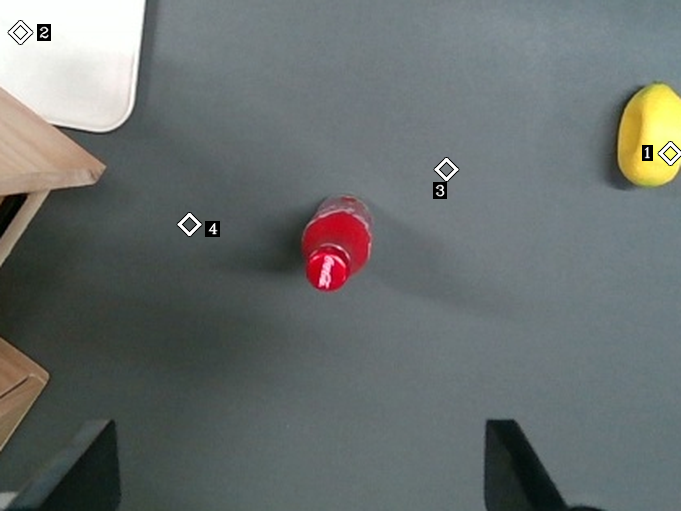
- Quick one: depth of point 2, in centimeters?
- 56.4 cm
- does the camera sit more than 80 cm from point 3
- nope
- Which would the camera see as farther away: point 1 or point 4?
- point 4
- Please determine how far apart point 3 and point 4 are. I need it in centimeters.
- 24.9 cm
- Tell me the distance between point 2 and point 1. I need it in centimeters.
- 58.2 cm
